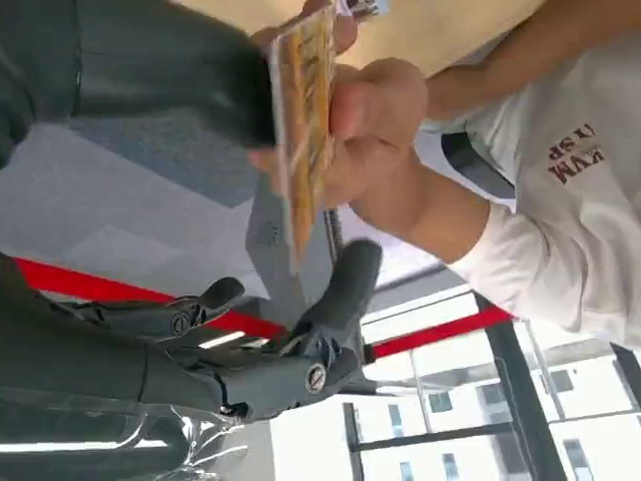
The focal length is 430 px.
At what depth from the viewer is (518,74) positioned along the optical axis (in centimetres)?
53.2

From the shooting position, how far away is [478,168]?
917 mm

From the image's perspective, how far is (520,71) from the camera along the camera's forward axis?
528 millimetres

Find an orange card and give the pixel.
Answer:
(301, 130)

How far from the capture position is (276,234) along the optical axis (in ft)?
4.386

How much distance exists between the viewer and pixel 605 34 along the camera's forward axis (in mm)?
481

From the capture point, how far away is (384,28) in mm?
481
